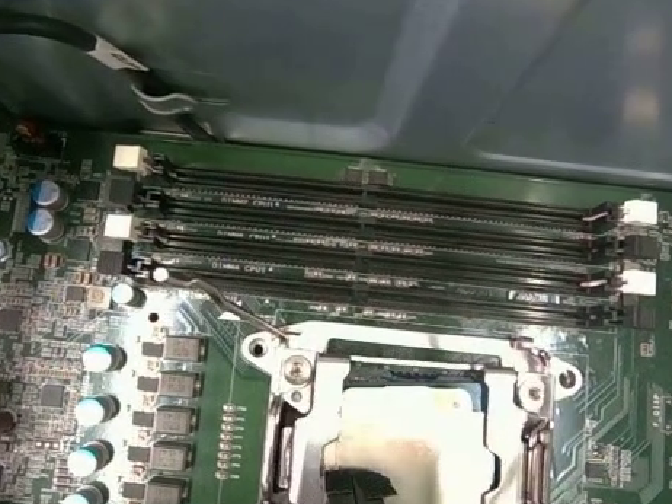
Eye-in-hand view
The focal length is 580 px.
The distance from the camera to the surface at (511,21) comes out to 11.2 cm.
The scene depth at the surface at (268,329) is 17.0 cm.
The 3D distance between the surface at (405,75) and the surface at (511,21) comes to 3.1 cm.
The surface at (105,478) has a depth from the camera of 16.2 cm.
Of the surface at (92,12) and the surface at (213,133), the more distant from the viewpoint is the surface at (213,133).
